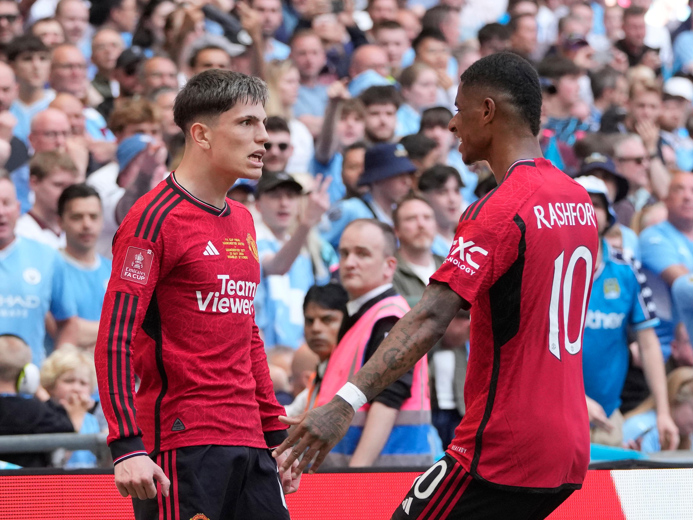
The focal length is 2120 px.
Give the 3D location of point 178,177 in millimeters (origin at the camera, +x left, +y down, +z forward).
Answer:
(568, -278, 7165)

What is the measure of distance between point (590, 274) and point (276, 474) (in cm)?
134

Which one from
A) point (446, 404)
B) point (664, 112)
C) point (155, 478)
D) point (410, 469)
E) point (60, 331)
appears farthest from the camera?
point (664, 112)

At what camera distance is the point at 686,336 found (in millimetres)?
15996

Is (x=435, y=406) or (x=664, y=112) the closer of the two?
(x=435, y=406)

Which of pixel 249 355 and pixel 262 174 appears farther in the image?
pixel 262 174

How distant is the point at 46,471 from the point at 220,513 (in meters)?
2.32

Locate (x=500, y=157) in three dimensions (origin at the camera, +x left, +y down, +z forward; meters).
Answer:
(-0.50, -0.33, 6.85)

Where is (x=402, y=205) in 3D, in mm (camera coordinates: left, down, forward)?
(-362, -355, 13757)

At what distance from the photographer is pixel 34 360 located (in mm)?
13513

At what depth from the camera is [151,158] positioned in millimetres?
14840

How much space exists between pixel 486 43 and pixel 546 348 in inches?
718

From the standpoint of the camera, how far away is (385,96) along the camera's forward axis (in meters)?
18.2

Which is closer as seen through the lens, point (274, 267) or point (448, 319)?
point (448, 319)

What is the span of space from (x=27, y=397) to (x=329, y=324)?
5.72 feet

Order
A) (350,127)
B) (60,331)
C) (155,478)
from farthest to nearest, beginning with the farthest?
1. (350,127)
2. (60,331)
3. (155,478)

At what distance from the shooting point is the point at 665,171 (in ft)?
67.5

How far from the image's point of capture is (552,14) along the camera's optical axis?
29.0 metres

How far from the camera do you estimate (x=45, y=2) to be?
22.0 m

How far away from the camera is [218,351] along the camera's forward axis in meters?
6.96

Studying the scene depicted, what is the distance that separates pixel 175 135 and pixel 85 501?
836 centimetres

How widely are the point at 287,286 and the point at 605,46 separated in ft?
47.2

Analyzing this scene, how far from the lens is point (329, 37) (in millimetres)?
22555
